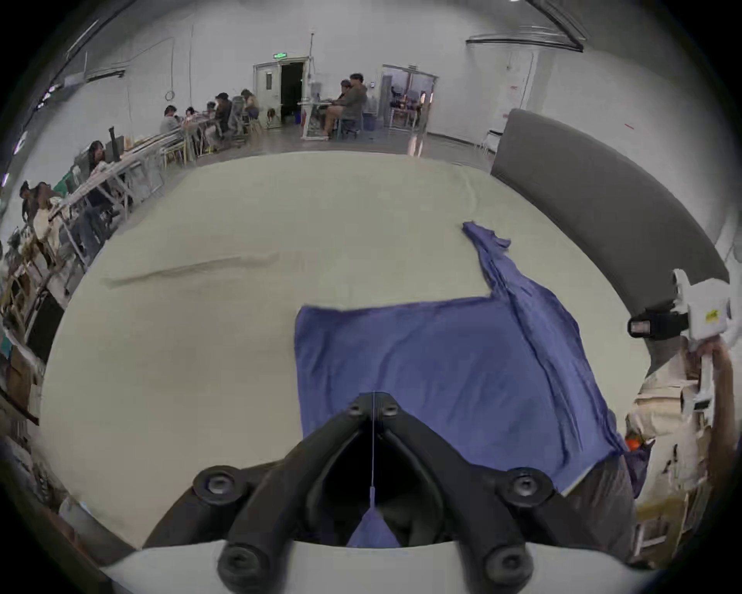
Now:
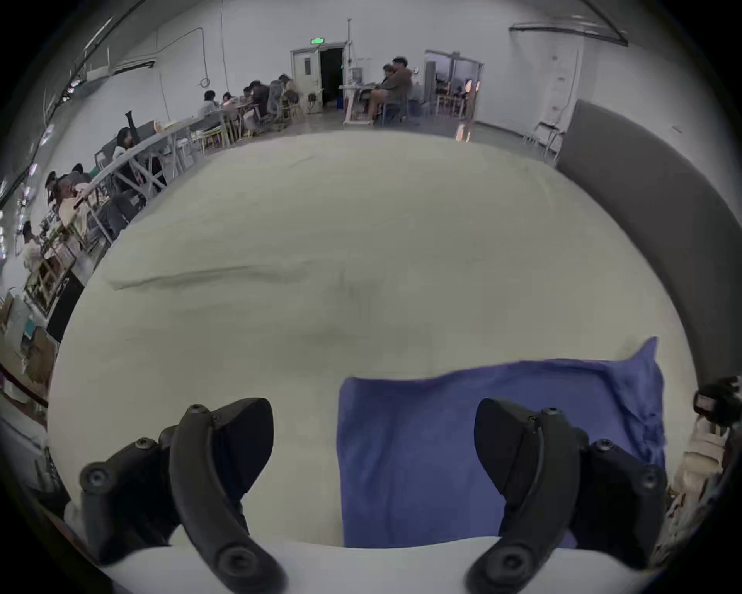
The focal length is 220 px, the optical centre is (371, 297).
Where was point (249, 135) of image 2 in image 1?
[209, 151]
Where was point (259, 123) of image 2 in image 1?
[220, 139]
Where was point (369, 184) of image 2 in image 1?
[317, 198]
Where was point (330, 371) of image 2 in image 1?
[290, 310]
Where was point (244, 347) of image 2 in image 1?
[234, 303]
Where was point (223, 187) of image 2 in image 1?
[201, 202]
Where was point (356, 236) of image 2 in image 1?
[306, 235]
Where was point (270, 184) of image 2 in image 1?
[241, 200]
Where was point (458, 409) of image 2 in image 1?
[371, 327]
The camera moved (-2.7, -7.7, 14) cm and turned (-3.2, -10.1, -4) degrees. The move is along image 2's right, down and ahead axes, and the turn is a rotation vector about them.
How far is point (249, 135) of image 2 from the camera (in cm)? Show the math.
Same point in image 1: (209, 151)
Lens distortion: too large to triangulate
Estimated depth ≈ 305.7 cm
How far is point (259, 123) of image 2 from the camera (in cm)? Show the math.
Same point in image 1: (220, 139)
Lens distortion: too large to triangulate
Estimated depth ≈ 287.6 cm
